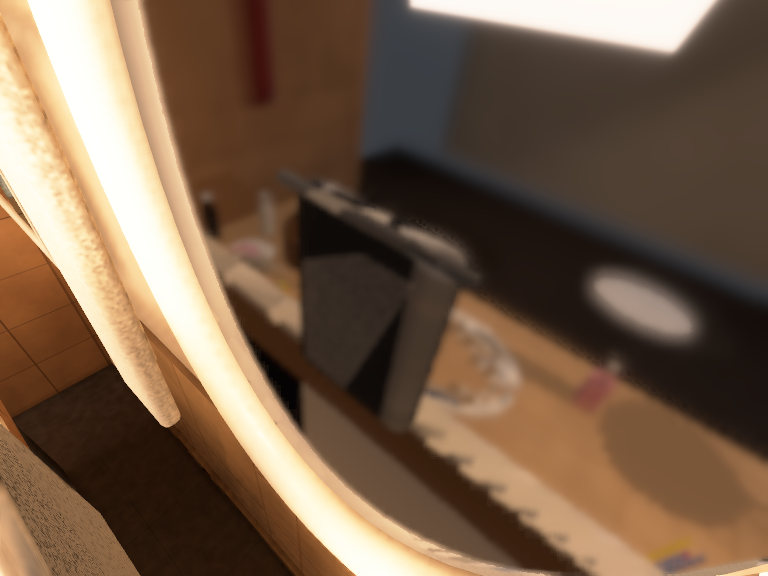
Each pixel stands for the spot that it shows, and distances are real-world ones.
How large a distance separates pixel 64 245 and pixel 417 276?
50.3 cm

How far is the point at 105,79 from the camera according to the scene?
1.039ft

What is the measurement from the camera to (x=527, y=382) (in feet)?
0.655

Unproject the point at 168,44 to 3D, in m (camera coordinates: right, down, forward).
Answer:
(-0.151, -0.170, 0.261)

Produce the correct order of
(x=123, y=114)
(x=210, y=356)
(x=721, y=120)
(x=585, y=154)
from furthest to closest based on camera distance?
(x=210, y=356), (x=123, y=114), (x=585, y=154), (x=721, y=120)

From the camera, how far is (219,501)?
1.642 meters

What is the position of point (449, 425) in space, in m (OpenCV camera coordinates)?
(0.046, 0.097, 0.263)

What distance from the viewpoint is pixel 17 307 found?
1.582 m

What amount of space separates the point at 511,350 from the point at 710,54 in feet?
0.449

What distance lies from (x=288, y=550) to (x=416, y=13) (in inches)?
67.23

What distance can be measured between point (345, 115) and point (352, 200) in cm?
4.6

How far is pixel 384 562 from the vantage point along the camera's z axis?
45.4cm

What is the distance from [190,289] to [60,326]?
1838 millimetres

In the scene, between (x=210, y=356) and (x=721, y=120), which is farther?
(x=210, y=356)

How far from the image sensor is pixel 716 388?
0.142 meters

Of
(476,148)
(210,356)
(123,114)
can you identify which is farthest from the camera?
(210,356)

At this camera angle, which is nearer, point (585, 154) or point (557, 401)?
point (585, 154)

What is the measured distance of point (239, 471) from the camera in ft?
4.143

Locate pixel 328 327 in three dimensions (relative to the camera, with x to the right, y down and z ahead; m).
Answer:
(-0.045, 0.032, 0.306)

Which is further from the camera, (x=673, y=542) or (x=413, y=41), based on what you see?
(x=673, y=542)

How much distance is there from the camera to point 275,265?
0.313 m

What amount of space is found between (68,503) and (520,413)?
0.555 m

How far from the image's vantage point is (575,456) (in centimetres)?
20.3
